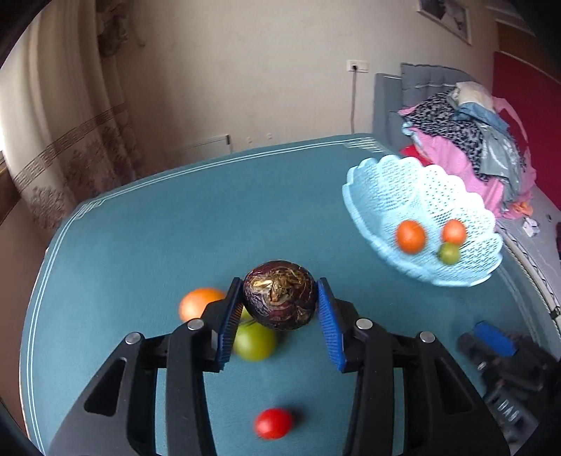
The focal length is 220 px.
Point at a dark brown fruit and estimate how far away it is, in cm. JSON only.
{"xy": [279, 290], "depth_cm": 9.8}
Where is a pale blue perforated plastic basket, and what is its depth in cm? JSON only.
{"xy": [386, 192], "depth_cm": 27.8}
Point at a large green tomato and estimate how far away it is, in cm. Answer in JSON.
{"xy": [256, 341], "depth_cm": 14.7}
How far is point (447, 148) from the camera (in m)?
0.918
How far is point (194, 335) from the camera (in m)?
0.067
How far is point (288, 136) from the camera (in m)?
1.394
